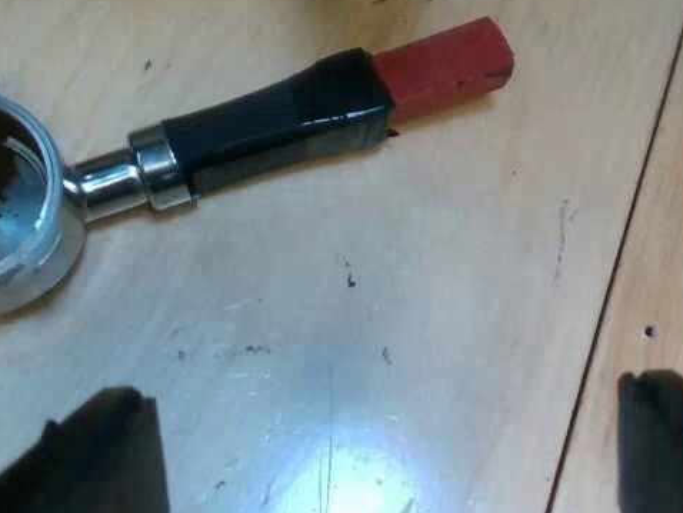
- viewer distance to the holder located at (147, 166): 0.266 m
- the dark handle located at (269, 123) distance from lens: 0.275 m
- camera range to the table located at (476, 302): 0.284 m
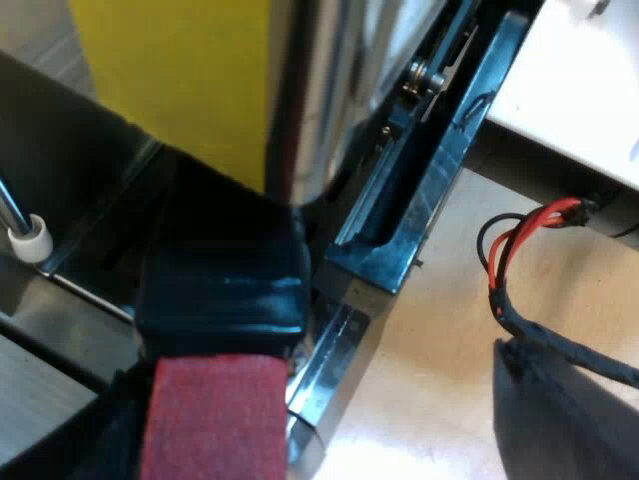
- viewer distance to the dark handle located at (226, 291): 0.088 m
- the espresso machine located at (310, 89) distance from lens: 0.055 m
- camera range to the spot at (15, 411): 0.227 m
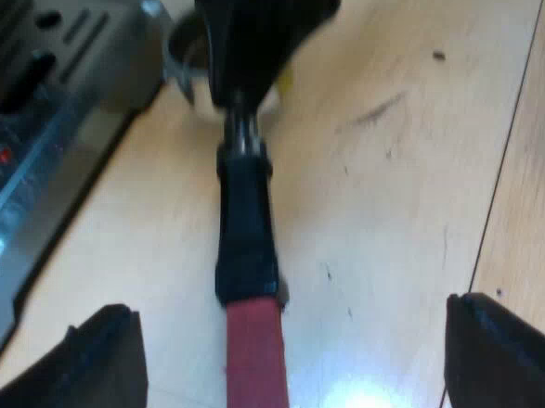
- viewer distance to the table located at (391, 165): 0.386 m
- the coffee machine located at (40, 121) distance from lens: 0.357 m
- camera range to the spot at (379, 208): 0.369 m
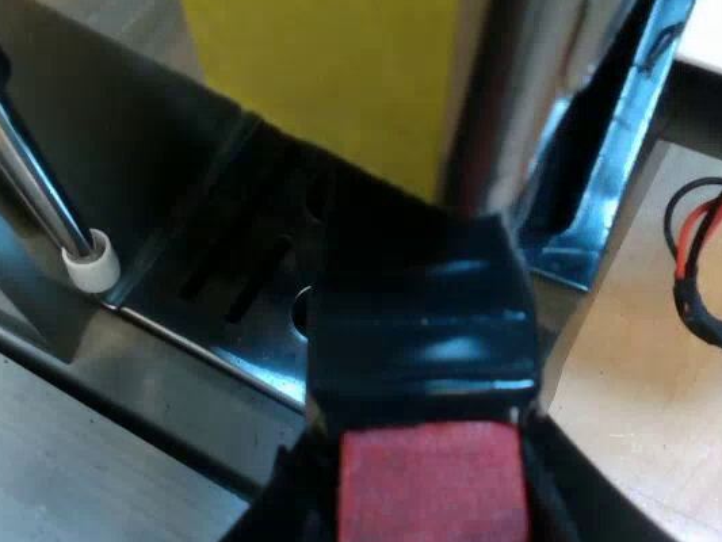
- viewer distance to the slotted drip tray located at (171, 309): 0.255 m
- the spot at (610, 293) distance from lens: 0.324 m
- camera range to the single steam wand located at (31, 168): 0.181 m
